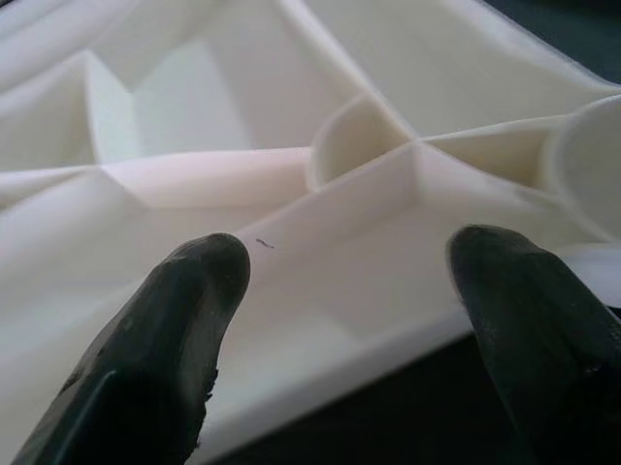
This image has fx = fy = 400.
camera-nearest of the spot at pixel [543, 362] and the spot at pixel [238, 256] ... spot at pixel [543, 362]
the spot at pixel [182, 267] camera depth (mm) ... 70
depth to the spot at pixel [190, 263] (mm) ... 73
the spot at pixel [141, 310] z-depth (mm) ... 60
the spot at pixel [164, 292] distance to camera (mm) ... 64
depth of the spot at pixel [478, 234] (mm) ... 83
